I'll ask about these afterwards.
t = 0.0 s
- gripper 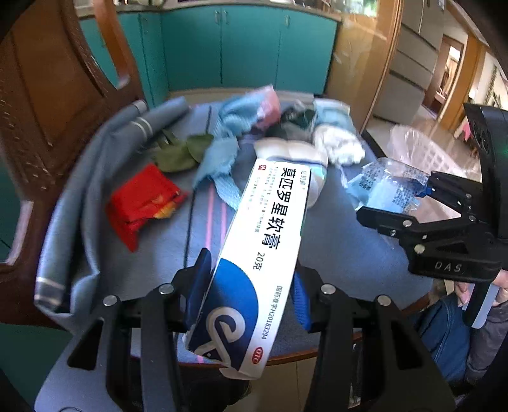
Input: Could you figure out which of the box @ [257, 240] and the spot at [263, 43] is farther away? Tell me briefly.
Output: Probably the spot at [263, 43].
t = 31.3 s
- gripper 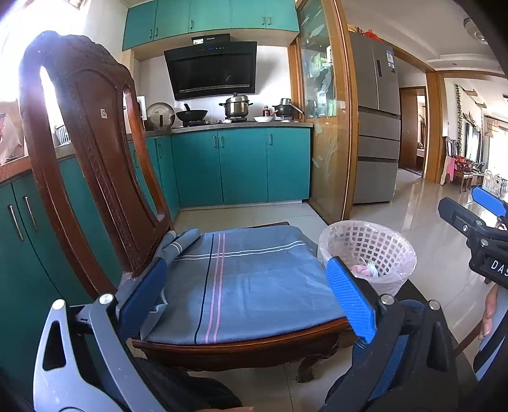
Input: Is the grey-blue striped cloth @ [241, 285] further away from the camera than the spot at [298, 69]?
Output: No
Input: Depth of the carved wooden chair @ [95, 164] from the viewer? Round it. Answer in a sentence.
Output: The depth is 27cm.
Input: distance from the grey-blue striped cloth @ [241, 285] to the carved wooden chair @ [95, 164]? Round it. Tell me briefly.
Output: About 39cm.
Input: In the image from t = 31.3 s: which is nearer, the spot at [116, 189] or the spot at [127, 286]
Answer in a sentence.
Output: The closer one is the spot at [127, 286].
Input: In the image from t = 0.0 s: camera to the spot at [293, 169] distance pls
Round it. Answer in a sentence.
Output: It's roughly 13cm from the lens.
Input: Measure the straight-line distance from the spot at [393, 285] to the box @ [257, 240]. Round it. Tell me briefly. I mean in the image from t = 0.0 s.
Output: approx 17cm
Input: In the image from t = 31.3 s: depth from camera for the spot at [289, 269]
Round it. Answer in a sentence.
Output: I'd estimate 45cm.
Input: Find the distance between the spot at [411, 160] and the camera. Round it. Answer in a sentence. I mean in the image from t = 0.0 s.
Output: It's roughly 20cm from the lens.
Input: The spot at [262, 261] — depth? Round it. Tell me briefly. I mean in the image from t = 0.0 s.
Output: Somewhere near 10cm.
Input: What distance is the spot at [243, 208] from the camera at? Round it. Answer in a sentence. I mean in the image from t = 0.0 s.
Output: I'd say 12cm.
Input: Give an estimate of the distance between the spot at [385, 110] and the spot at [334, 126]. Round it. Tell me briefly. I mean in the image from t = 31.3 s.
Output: Just about 86cm.
